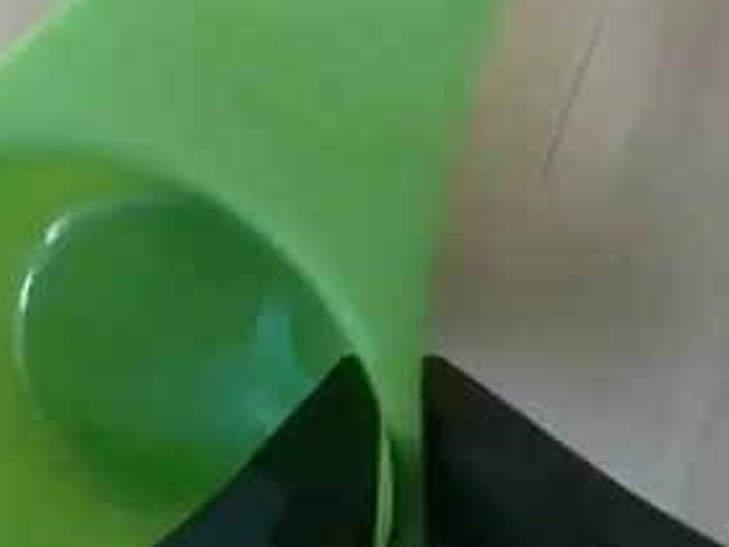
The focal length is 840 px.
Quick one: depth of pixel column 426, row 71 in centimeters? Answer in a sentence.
Pixel column 426, row 71 is at a depth of 11.8 cm.

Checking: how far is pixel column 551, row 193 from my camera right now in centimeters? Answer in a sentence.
Relative to the camera, pixel column 551, row 193 sits at a depth of 12.4 cm.

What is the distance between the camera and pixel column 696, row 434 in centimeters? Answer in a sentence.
The distance between the lens and pixel column 696, row 434 is 13.0 cm.

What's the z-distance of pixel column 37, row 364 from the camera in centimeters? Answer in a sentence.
Pixel column 37, row 364 appears at a camera distance of 12.7 cm.

